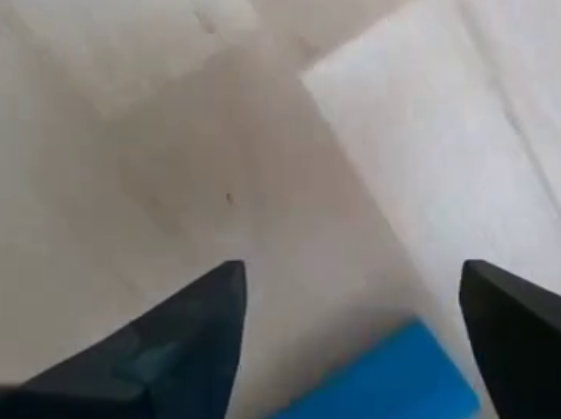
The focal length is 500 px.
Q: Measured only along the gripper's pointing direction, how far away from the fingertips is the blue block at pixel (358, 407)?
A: Ignoring sideways offset, the blue block at pixel (358, 407) is ahead of the fingertips along the gripper's axis by 1.6 centimeters.
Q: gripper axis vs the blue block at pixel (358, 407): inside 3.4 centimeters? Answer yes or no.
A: No
